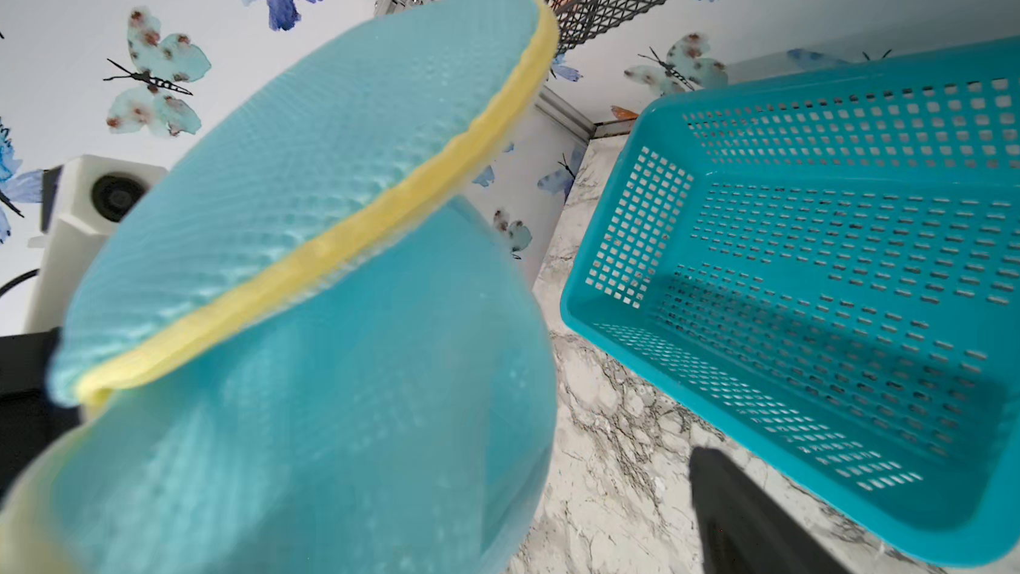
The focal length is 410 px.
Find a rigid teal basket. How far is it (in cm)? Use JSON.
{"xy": [834, 266], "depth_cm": 35.2}
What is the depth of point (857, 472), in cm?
23.8
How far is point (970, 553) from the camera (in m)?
0.180
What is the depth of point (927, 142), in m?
0.296
